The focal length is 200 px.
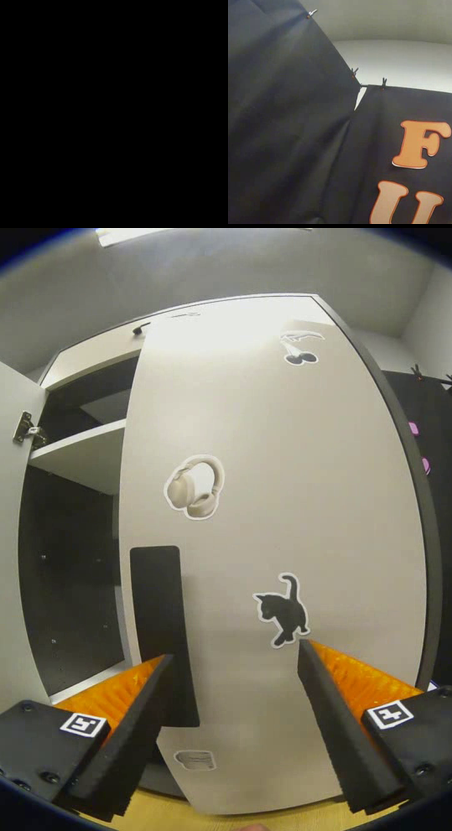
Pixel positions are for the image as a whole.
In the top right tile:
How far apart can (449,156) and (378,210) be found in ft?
1.41

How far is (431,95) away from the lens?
1020 mm

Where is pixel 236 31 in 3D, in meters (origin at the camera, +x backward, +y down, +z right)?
(-0.501, -0.300, -0.319)

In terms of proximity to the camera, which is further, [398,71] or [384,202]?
[398,71]

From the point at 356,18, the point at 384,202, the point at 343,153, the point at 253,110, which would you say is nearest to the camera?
the point at 253,110

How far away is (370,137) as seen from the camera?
101.3 centimetres

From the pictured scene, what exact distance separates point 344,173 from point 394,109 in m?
0.48

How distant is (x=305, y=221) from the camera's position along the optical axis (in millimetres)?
686

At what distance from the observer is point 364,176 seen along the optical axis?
0.88m

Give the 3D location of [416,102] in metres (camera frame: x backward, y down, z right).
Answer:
(-1.033, -0.074, 0.421)

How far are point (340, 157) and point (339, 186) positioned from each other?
157 mm

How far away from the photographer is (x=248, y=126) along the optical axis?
54.0cm

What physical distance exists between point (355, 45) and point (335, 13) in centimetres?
55.8

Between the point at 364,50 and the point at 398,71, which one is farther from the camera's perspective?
the point at 364,50

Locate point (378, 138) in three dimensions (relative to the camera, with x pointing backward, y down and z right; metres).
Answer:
(-0.990, 0.152, 0.196)

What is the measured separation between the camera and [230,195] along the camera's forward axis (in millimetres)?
446

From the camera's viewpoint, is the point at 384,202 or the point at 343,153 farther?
the point at 343,153

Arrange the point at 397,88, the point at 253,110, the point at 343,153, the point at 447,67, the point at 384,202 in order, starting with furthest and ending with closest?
the point at 447,67, the point at 397,88, the point at 343,153, the point at 384,202, the point at 253,110

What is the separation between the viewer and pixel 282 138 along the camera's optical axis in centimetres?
64.9

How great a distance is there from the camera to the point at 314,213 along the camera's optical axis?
74.0cm

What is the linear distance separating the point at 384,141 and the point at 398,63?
3.546ft

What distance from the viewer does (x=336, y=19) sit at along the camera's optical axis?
7.320ft

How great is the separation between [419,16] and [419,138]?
1572 mm
